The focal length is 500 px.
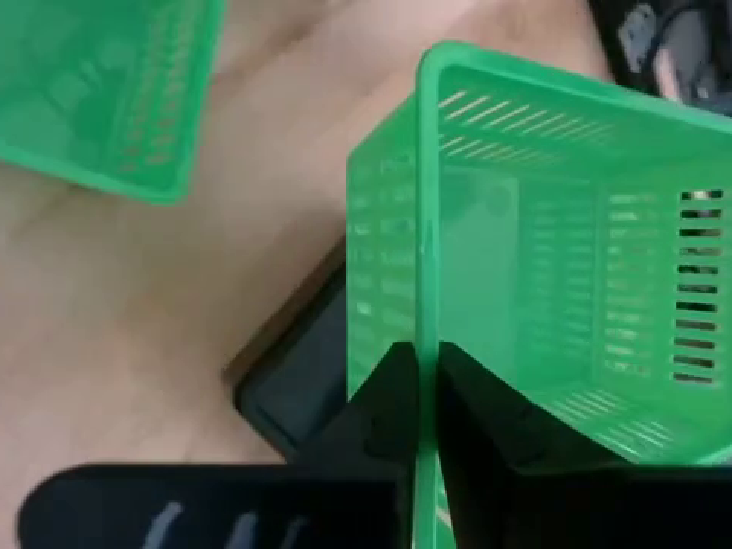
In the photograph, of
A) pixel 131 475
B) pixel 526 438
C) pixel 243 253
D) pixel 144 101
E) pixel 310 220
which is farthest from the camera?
pixel 310 220

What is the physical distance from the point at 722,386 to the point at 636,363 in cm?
2.9

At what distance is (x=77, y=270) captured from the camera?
192mm

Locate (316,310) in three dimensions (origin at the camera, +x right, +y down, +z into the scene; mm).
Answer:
(-26, 19, 258)

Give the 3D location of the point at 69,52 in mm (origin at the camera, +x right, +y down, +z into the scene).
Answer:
(-115, -86, 192)

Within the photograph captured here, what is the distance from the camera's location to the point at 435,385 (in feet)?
0.30

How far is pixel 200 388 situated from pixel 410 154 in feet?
0.53

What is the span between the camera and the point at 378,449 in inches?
2.40

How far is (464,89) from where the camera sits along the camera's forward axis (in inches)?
4.57

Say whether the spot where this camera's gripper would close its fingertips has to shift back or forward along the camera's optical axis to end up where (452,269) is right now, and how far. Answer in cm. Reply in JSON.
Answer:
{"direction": "forward", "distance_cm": 7.3}

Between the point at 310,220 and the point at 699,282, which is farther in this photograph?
the point at 310,220

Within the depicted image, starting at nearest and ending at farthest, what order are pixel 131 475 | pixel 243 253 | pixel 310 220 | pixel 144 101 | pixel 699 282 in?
pixel 131 475, pixel 699 282, pixel 144 101, pixel 243 253, pixel 310 220

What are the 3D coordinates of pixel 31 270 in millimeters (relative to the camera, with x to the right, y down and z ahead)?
(-123, -1, 182)

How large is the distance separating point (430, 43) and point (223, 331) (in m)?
0.24

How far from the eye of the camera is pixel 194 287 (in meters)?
0.22

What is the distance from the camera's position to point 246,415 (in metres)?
0.23

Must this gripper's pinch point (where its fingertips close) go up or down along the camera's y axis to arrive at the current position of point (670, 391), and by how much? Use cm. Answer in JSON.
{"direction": "down", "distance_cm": 2.4}

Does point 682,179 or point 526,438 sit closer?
point 526,438

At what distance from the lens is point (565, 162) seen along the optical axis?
0.18 metres

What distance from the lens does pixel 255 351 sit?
9.42 inches

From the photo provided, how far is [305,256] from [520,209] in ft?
0.38

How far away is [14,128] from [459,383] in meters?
0.19

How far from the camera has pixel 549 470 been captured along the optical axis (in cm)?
5.3

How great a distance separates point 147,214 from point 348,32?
161mm

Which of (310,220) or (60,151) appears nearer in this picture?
(60,151)

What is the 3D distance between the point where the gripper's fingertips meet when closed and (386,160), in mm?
49

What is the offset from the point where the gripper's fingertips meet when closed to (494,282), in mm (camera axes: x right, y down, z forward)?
(37, -16, 81)
